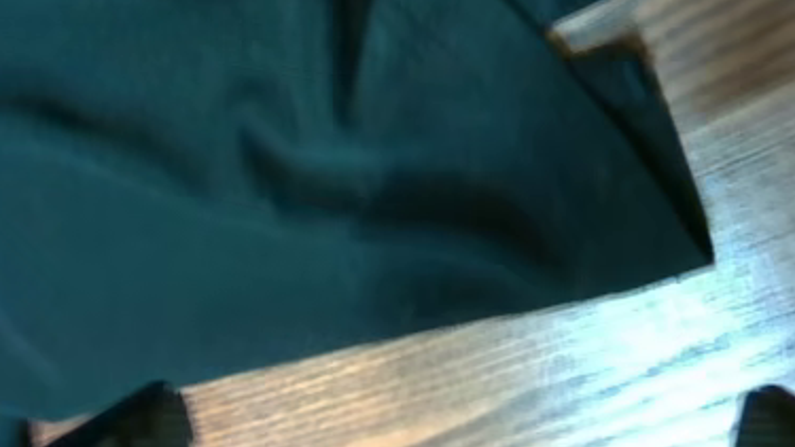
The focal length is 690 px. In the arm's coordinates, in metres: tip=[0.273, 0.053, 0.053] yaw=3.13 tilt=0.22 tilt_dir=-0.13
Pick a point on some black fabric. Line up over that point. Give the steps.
Black fabric: at (206, 142)
Going straight down, the gripper lands at: (525, 223)
Offset right in the image ≈ -0.076 m
Offset up in the image ≈ 0.011 m
Image right, in the arm's axes = (cos(yaw), sin(yaw)) = (cos(3.13), sin(3.13)) = (-1.000, 0.012)
Image up, in the arm's axes = (-sin(yaw), cos(yaw)) = (-0.012, -1.000)
Move = offset right × image right + offset up × image up = -0.076 × (-1.000, 0.012) + 0.011 × (-0.012, -1.000) = (0.076, -0.012) m
Target = tip + move = (0.273, 0.053) + (0.076, -0.012) = (0.349, 0.041) m
Length of the move = √(0.076² + (-0.012)²) = 0.077 m
Lined up to begin with (within 0.02 m)? 0.077 ≥ 0.02, so no
